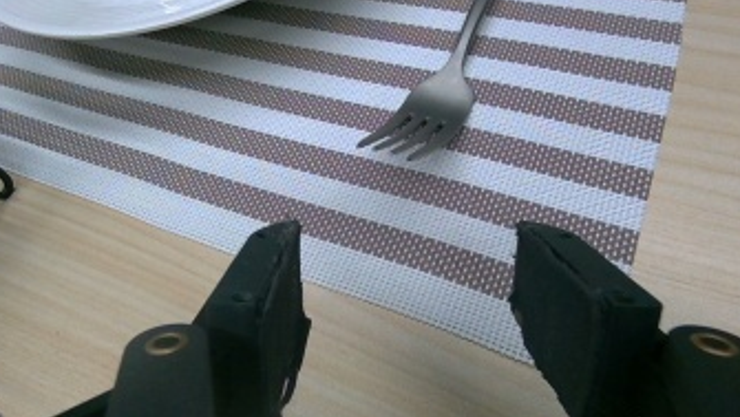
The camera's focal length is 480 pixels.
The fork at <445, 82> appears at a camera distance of 17.9 centimetres.
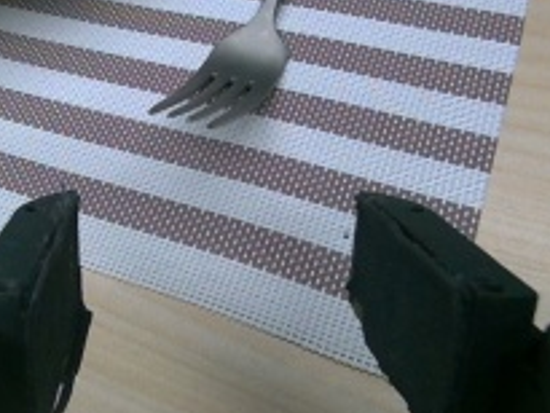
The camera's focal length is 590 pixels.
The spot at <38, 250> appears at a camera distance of 7.6 centimetres.
